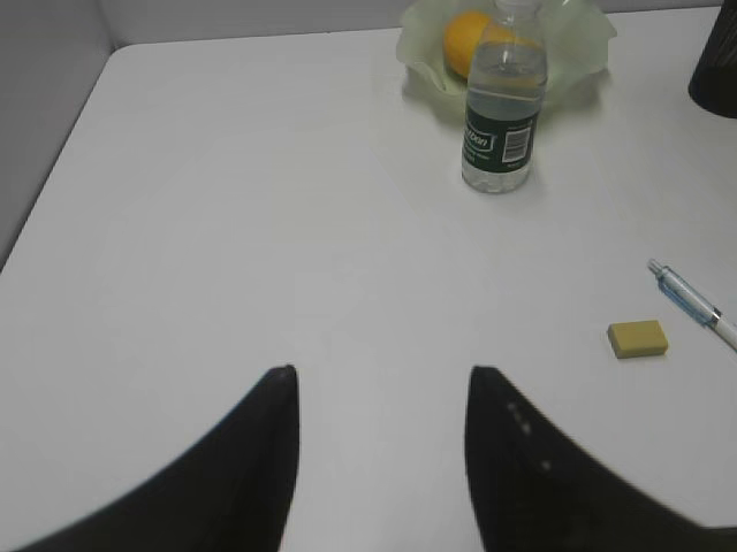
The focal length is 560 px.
[request] What is the two-direction offset between the gripper axis and the bottle near (508, 77)?
[reply] Shift 9.7 cm right and 4.9 cm up.
[request] Estimate the distance between the fingertips and the yellow eraser near (633, 338).
[reply] 31.3 cm.
[request] How far must the arm move sideways so the gripper is aligned with the pen near (671, 284)?
[reply] That's 21.3 cm right.
[request] Along the gripper's forward direction, how far do the fingertips have left to the pen near (671, 284)?
[reply] 27.7 cm along the approach axis.
